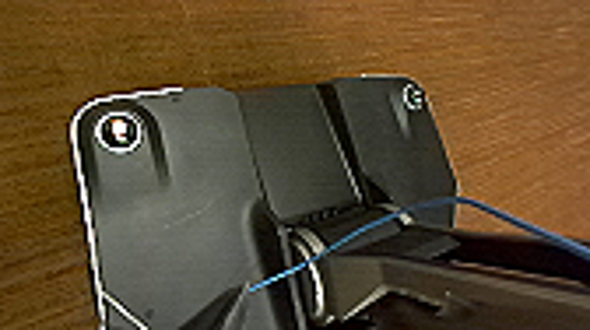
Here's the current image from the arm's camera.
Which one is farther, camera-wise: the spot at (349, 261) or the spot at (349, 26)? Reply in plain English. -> Comparing the spot at (349, 26) and the spot at (349, 261), the more distant object is the spot at (349, 26).
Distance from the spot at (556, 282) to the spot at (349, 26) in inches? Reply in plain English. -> Measured point to point, the spot at (349, 26) and the spot at (556, 282) are 35.0 inches apart.
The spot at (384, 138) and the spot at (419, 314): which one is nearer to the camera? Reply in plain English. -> Between the spot at (419, 314) and the spot at (384, 138), the nearer to the camera turns out to be the spot at (419, 314).
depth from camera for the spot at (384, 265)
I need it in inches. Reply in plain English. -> The spot at (384, 265) lies at roughly 12.1 inches from the camera.
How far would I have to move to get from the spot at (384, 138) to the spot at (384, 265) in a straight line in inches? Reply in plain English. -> The real-world distance between the spot at (384, 138) and the spot at (384, 265) is approximately 13.6 inches.
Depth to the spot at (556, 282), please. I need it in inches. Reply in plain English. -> The spot at (556, 282) sits 7.9 inches from the camera.
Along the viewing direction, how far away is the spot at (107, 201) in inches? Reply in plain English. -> The spot at (107, 201) has a depth from the camera of 15.9 inches.
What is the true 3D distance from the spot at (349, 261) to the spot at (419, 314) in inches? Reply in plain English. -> The 3D distance between the spot at (349, 261) and the spot at (419, 314) comes to 3.9 inches.
